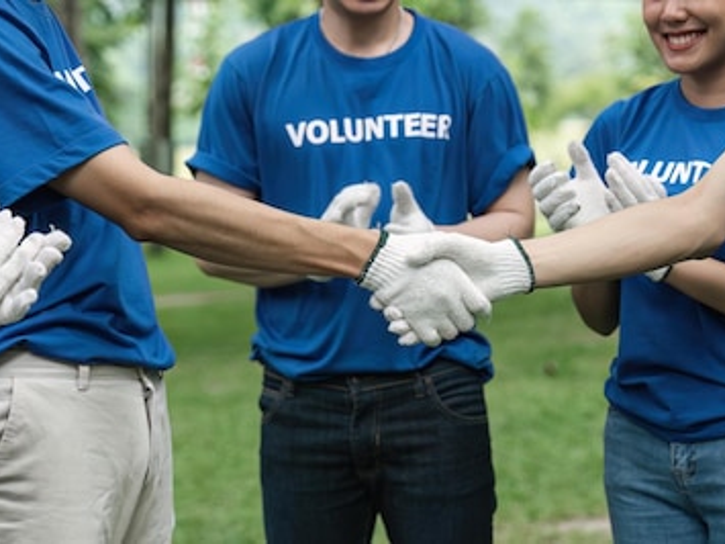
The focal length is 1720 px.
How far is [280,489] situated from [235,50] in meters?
1.12

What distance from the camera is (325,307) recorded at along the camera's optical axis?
4219 mm

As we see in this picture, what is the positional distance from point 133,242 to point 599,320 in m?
1.21

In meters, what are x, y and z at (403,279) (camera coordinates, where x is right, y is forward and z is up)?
(0.09, 3.63, -0.02)

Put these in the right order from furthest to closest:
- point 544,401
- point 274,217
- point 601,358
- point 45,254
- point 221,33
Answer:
point 221,33 > point 601,358 > point 544,401 > point 274,217 > point 45,254

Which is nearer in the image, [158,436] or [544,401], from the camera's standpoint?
[158,436]

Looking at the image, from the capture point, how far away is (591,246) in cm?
369

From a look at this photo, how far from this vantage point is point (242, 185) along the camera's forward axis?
171 inches

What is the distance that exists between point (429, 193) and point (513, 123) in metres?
0.30

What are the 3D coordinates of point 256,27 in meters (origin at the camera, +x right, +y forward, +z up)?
(-3.15, 50.94, 7.25)

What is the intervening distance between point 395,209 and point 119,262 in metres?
0.75

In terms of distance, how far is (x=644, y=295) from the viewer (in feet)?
12.8

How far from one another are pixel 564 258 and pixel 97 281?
39.7 inches

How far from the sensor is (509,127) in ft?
14.3

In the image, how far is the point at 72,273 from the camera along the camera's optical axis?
3.43 meters

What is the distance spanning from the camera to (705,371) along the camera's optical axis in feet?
12.4

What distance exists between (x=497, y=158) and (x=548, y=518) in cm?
346

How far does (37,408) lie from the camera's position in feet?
11.1

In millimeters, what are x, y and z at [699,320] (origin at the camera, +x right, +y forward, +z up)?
(752, 3829, -107)

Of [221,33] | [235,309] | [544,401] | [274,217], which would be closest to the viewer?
[274,217]

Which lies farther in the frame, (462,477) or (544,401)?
(544,401)

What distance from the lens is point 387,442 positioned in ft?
13.6

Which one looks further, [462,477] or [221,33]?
[221,33]
